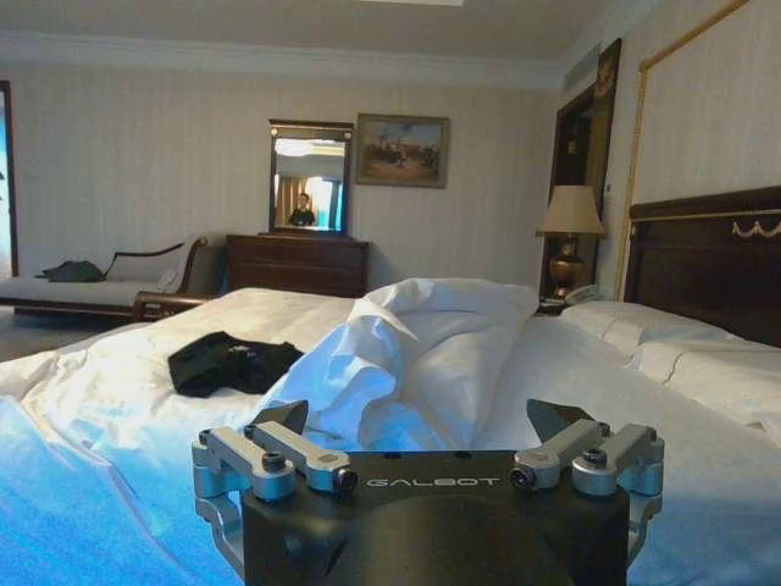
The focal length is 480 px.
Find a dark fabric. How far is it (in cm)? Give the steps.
Pixel: (75, 271)
Edge pixels: (42, 271), (100, 271)
Apparent span = 100 - 42 = 58 px
Real span ≈ 49.9 cm
Distance from the camera = focal length × real span / apparent span = 480 × 49.9 / 58 = 413.0 cm
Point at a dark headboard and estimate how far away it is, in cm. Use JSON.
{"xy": [703, 261], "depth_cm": 198.0}
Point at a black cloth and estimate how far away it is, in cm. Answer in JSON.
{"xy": [217, 360], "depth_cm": 105.0}
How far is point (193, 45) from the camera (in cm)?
410.7
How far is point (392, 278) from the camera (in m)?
4.355
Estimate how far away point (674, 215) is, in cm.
218.8
